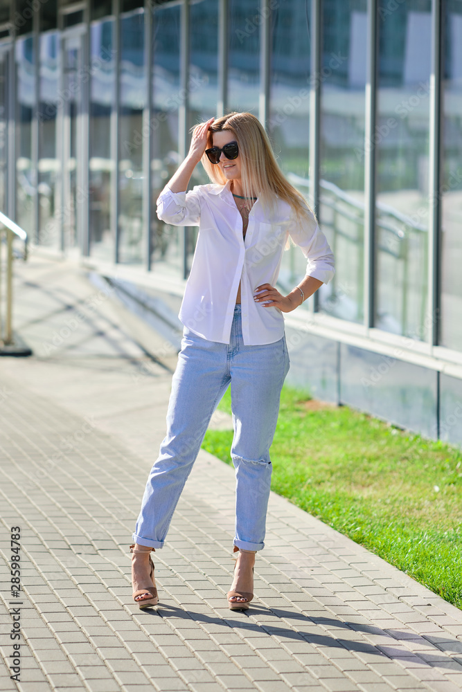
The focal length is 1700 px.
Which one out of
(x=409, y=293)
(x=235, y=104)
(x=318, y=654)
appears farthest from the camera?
(x=235, y=104)

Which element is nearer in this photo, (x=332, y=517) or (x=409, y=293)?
(x=332, y=517)

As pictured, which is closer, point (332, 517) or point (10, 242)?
point (332, 517)

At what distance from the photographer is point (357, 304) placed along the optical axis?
15.0m

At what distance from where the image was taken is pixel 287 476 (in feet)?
34.2

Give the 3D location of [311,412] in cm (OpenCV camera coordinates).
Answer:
(66, 54, 1394)

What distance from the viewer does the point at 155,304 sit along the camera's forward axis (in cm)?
2049

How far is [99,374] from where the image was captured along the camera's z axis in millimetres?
17088

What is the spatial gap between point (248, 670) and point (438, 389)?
6.60 metres

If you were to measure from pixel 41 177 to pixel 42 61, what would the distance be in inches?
79.2

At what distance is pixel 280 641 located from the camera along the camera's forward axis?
20.7ft

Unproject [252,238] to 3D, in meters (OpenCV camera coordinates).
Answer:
(0.08, -0.42, 6.61)

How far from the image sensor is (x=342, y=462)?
11064 millimetres

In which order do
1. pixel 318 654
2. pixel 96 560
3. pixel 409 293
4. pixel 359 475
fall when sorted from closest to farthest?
1. pixel 318 654
2. pixel 96 560
3. pixel 359 475
4. pixel 409 293

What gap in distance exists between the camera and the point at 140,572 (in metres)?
6.83

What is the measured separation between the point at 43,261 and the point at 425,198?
14137mm

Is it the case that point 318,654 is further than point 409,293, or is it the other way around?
point 409,293

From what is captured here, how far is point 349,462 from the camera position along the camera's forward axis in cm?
1104

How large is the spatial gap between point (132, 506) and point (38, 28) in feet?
67.2

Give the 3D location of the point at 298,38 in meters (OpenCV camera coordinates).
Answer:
(0.62, -2.86, 15.77)

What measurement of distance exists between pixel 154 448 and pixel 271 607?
17.0ft

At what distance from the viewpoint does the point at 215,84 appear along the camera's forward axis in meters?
18.6

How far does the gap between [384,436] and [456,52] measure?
112 inches
